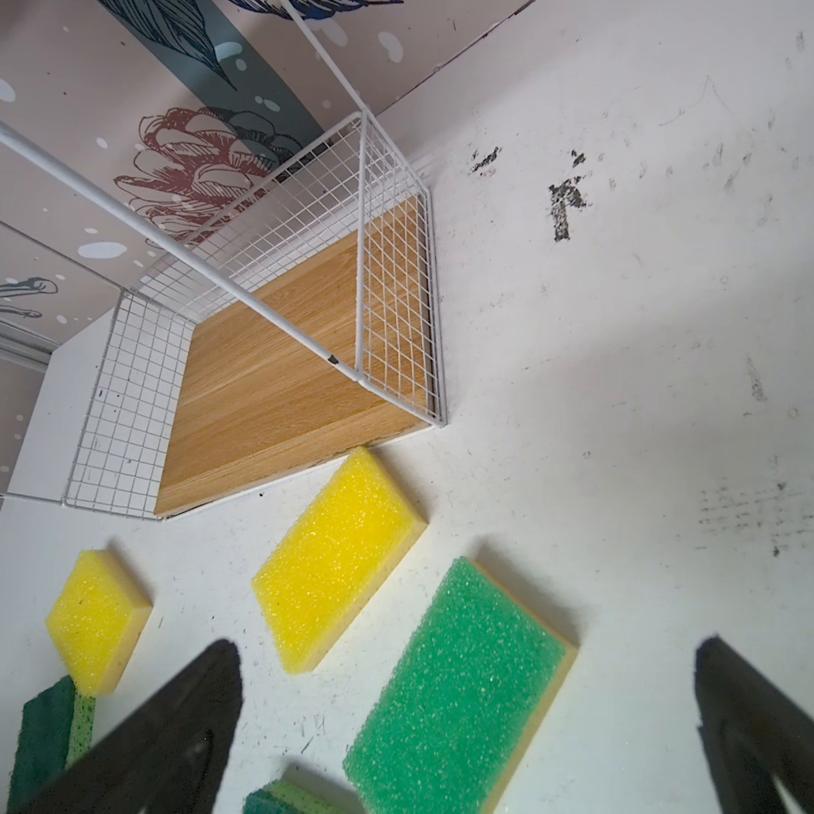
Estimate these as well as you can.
1. The yellow sponge located at (359, 527) stays put; if you carried the small dark scribble located at (567, 196) there, would you move it right or left across the image?
[A] right
[B] left
B
2. Would getting the small dark scribble located at (567, 196) to the green sponge located at (454, 719) involve moving it closer to the camera or farther from the camera?
[A] closer
[B] farther
A
3. is the yellow sponge located at (359, 527) down or up from the small dark scribble located at (567, 196) in the photo? choose one
[A] down
[B] up
A
4. When the small dark scribble located at (567, 196) is moved to the green sponge located at (454, 719), is the motion up or down in the image?
[A] up
[B] down
B
